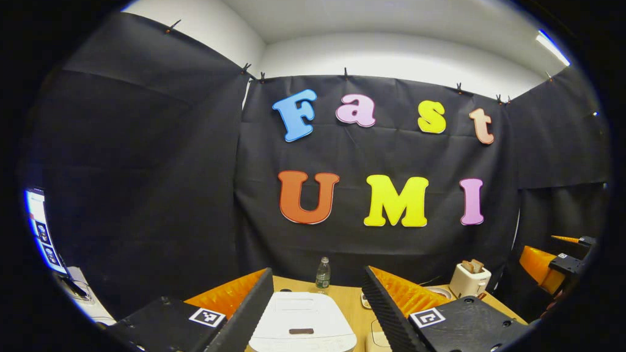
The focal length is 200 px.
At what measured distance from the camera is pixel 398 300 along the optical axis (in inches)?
3.25

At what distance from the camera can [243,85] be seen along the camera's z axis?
3.467ft

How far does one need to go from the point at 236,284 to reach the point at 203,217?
0.836 meters

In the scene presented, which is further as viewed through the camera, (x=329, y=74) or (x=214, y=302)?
(x=329, y=74)

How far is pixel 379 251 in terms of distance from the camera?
85.9 cm

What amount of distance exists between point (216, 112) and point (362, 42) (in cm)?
169.6

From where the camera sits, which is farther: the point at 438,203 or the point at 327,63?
the point at 327,63

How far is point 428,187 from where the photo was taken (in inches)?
34.26

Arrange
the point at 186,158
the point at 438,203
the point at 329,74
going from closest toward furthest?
the point at 186,158 → the point at 438,203 → the point at 329,74

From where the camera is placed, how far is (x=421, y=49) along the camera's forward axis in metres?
1.264

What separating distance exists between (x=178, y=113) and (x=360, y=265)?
119.3 centimetres

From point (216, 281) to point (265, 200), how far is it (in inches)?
22.13

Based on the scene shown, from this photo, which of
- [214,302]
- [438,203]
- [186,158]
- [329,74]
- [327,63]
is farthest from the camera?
[327,63]

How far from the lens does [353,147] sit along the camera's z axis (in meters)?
0.984

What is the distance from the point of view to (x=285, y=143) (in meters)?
1.052

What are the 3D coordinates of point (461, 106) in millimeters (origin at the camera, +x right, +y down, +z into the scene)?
(896, -506, 862)

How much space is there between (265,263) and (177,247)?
1.582ft

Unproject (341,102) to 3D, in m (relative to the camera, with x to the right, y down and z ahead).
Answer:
(0.156, -0.479, 1.032)

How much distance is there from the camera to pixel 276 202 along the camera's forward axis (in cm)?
99.3

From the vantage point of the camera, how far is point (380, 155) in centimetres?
94.8

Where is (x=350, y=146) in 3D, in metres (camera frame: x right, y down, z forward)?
(0.193, -0.176, 0.987)

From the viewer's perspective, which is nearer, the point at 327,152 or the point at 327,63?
the point at 327,152

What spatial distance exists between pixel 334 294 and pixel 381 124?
97.6 cm
